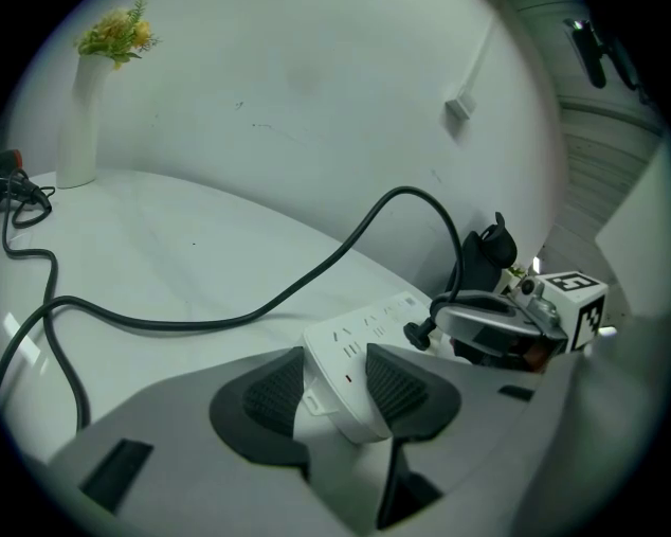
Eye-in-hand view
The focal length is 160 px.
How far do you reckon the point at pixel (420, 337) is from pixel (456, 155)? About 24.4 inches.
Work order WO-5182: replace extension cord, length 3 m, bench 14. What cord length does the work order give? 3 m
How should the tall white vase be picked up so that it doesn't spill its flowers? Grip it gently and keep it upright.
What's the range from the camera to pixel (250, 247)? About 8.5 inches.
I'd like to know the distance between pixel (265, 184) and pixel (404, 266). About 22.0 inches.
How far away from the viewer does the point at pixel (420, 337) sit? About 5.1 inches.
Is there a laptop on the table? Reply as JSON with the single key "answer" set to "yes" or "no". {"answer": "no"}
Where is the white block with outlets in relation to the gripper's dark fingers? The white block with outlets is between the gripper's two dark fingers.
